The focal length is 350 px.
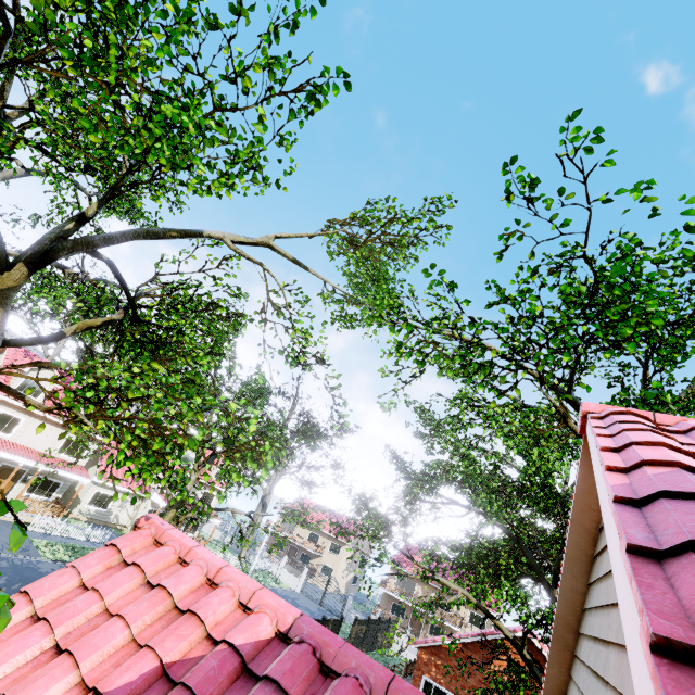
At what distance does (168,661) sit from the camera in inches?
121

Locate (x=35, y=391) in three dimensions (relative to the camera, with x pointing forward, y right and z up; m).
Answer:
(24.39, -21.91, -3.09)

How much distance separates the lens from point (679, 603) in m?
0.92

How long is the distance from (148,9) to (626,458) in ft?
17.9

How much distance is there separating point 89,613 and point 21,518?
28.1m

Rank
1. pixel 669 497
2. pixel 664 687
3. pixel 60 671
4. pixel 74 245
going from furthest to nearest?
pixel 74 245
pixel 60 671
pixel 669 497
pixel 664 687

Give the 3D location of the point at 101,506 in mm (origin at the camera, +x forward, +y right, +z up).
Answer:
(29672, -21002, -13584)

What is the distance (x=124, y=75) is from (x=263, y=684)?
612cm

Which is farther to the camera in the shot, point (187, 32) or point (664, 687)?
point (187, 32)

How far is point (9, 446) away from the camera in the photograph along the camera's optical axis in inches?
897

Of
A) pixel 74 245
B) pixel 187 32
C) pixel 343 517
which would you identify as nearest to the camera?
pixel 187 32

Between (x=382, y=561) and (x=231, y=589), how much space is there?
8.37 meters

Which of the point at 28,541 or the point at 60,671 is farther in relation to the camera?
the point at 28,541

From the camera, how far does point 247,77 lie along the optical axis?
4.01 meters

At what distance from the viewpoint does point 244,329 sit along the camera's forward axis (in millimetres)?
8164

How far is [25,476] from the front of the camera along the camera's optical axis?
24422mm

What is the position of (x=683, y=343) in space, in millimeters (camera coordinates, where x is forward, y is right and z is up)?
(11672, 11289, 128)

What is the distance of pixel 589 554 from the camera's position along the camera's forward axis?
404 centimetres

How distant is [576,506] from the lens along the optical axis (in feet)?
12.9

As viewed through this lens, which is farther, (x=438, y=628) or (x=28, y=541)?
(x=438, y=628)

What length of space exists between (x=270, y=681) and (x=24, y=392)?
30.1 meters

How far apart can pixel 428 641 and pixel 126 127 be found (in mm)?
25097

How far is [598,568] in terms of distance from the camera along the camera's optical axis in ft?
11.7
